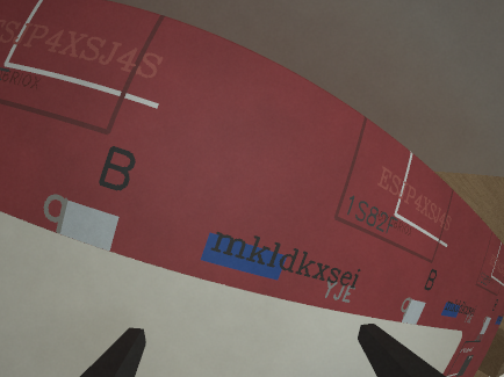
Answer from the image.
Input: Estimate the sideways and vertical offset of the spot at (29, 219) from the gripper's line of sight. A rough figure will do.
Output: left by 0.11 m / up by 0.04 m
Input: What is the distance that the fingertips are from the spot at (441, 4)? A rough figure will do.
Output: 0.32 m
